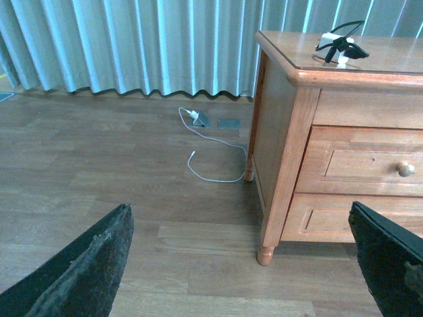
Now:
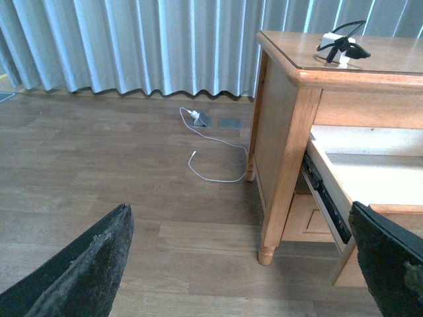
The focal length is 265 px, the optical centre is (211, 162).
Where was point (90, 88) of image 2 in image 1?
[89, 88]
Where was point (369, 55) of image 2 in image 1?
[367, 55]
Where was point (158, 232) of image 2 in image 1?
[157, 233]
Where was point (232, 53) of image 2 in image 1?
[232, 53]
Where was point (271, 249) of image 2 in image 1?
[270, 249]
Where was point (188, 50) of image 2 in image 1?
[187, 50]
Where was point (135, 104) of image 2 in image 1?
[135, 104]
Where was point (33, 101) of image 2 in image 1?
[32, 101]
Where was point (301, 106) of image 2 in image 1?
[299, 106]
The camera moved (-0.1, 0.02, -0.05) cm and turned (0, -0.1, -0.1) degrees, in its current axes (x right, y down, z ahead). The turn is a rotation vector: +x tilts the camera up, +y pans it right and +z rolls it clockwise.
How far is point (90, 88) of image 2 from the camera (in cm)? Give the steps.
Match in image 1: (89, 88)
Lens distortion: small
Without the rotation = (89, 88) rotated by (0, 0.1, 0.1) degrees = (90, 88)
Parallax in x = 90 - 90 = 0 px, too small to triangulate
Estimated depth ~ 174.5 cm
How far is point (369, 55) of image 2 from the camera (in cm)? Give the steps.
Match in image 1: (367, 55)
Lens distortion: small
Without the rotation = (367, 55) rotated by (0, 0.1, 0.1) degrees = (368, 55)
Parallax in x = 368 - 369 = -1 px, too small to triangulate
Estimated depth ~ 37.7 cm
